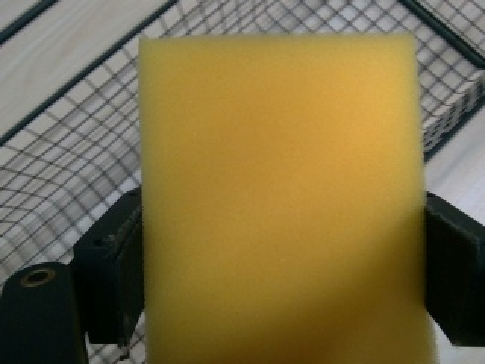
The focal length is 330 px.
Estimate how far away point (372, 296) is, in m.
0.078
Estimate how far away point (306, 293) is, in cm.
7.7
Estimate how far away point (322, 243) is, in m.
0.077
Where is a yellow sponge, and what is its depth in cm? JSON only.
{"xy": [284, 197], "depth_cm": 7.6}
